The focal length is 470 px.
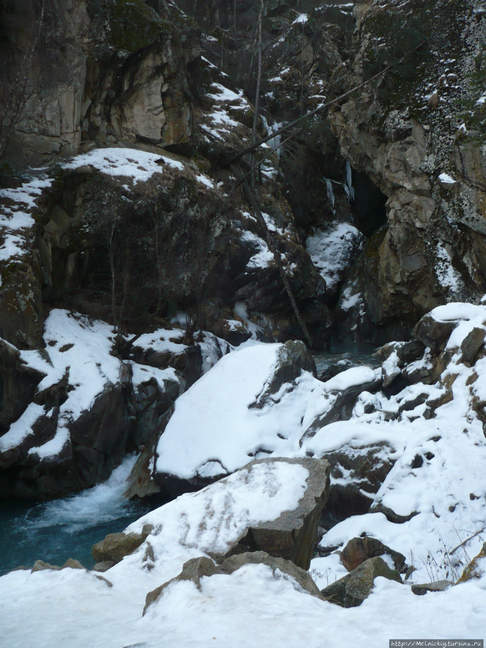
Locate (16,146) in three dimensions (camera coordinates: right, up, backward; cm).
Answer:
(-667, 524, -1376)

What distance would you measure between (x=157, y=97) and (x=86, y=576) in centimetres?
1731

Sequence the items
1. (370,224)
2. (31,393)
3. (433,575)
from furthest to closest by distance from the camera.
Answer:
(370,224) → (31,393) → (433,575)

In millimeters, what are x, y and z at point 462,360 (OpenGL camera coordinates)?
(3295, -550, -6980)

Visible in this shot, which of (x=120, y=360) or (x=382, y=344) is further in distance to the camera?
(x=382, y=344)

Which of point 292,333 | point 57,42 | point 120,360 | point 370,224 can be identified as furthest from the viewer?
point 370,224

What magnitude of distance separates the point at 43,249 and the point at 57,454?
5.61m

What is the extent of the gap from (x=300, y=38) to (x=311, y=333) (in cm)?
1784

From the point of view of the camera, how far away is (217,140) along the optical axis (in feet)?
64.8

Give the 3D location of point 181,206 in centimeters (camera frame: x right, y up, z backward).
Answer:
(-206, 395, -1562)

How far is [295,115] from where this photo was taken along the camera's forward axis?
25766 mm

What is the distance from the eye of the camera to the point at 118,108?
16875 mm

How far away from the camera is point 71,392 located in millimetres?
10602

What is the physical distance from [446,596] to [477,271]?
43.2 feet

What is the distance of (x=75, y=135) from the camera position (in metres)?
15.0

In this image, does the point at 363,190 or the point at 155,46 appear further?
the point at 363,190

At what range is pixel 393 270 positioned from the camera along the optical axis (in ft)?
59.2

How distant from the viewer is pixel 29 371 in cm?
1018

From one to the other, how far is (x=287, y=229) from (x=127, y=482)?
13441 mm

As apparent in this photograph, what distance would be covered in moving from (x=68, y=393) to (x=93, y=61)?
11585mm

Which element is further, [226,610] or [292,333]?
[292,333]

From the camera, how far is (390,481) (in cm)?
598

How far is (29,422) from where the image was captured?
9836 mm
